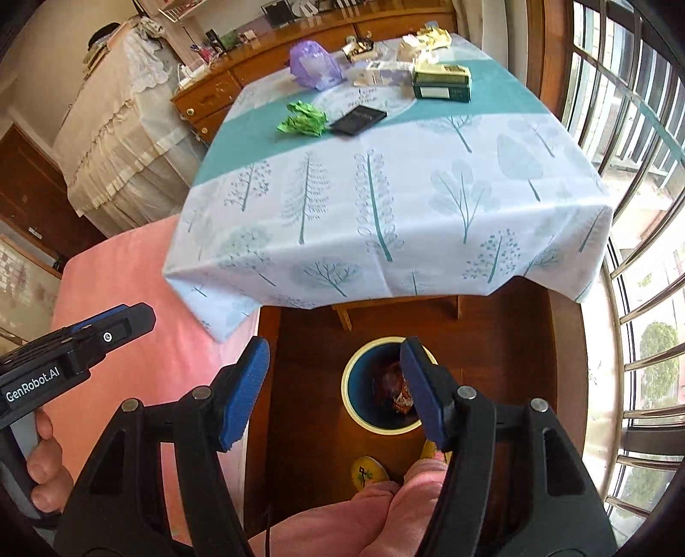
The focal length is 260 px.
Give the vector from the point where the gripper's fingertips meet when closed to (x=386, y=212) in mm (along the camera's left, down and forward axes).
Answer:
(-55, -98, 146)

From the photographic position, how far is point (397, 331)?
0.881 meters

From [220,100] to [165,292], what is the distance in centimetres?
85.4

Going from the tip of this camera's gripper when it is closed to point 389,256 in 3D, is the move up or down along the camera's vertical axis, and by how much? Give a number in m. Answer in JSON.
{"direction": "up", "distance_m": 0.052}

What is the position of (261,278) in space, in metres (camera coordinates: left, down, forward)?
(0.100, 0.013, 0.356)

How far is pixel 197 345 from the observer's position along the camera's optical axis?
498mm

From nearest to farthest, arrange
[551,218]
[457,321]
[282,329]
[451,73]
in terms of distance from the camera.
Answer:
1. [551,218]
2. [451,73]
3. [457,321]
4. [282,329]

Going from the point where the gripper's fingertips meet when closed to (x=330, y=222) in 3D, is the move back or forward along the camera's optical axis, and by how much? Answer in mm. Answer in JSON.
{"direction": "forward", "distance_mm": 166}

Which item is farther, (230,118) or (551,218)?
(230,118)

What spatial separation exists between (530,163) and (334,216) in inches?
10.14

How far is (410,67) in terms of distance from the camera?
1.141ft

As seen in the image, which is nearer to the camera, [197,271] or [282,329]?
[197,271]

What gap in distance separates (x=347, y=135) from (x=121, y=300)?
79.3 cm

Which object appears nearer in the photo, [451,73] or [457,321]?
[451,73]

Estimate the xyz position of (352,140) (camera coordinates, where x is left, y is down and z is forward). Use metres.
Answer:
(-0.026, -0.186, 0.348)

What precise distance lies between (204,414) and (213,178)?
18.43 inches

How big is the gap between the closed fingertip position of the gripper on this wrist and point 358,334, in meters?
0.821

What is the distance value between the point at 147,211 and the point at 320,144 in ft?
5.118

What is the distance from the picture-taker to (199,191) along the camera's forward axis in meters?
0.439

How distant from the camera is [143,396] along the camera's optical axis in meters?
0.447

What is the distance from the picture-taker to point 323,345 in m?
0.945

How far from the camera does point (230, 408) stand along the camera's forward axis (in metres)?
0.070

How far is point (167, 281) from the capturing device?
38.0 centimetres

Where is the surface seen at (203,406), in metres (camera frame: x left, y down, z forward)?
(0.040, 0.042, 0.066)

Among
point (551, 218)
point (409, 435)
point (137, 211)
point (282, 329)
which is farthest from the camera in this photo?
point (137, 211)

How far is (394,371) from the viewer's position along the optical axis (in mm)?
761

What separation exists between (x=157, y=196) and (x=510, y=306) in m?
1.905
